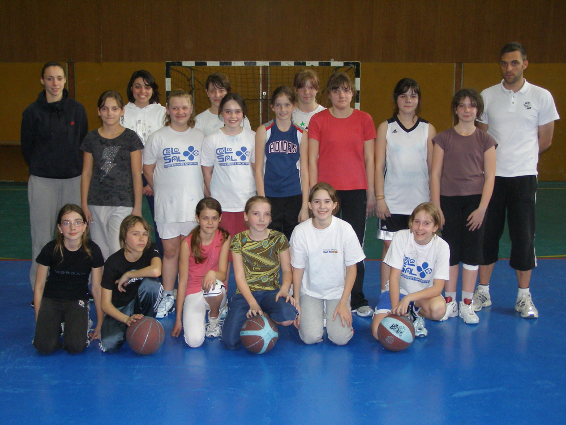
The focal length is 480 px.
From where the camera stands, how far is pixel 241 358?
3.25 meters

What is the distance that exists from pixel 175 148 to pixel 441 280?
2.39m

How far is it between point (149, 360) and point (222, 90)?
259 cm

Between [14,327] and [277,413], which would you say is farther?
[14,327]

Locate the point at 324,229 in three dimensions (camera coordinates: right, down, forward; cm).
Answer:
(31, 13, 364)

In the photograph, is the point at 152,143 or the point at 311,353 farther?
the point at 152,143

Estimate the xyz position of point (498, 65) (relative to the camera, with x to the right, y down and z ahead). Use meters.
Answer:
(5.43, -3.70, 12.13)

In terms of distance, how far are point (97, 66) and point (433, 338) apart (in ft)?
36.6

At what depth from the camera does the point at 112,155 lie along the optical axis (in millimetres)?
4039

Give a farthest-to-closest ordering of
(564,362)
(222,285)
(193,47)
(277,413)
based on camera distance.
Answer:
(193,47), (222,285), (564,362), (277,413)

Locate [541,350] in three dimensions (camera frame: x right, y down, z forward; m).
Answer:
(1.77, 0.94, 3.30)

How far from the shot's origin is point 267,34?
12109 mm

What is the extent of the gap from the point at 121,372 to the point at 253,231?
4.34 ft

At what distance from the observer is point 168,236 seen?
4133 millimetres

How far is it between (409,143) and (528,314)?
168cm

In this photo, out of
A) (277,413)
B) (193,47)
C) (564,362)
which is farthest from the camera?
(193,47)

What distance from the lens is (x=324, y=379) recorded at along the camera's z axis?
9.55 feet

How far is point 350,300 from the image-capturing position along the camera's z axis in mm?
3730

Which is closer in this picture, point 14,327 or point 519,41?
point 14,327

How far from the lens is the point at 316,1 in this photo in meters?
12.0

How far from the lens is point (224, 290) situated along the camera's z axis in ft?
12.3

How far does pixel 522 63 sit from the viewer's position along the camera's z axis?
13.1 feet

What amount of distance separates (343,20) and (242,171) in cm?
942
